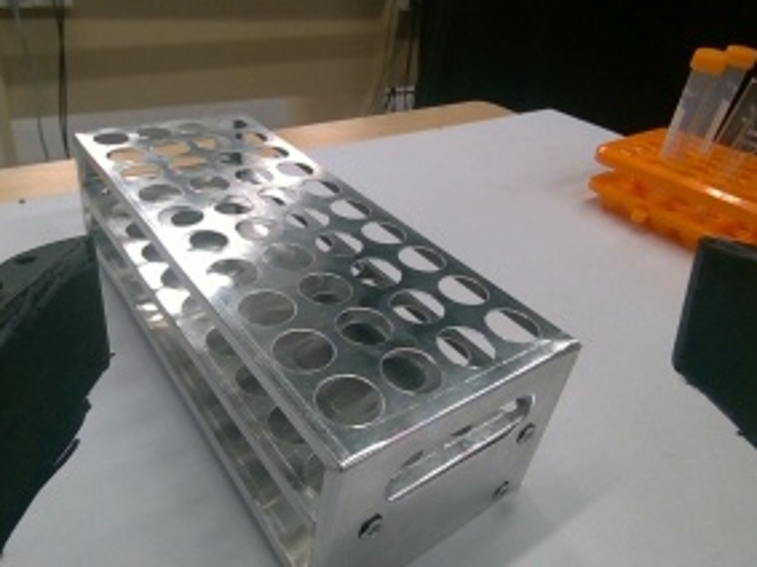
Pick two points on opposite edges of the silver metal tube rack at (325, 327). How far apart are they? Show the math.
True size ≈ 12.5 cm
Edges: (206, 443), (373, 201)
Size in the image = sqrt((373 - 206)^2 + (443 - 201)^2) = 294 px
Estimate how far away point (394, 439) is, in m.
0.153
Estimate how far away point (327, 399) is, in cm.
16.1
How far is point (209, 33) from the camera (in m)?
1.619
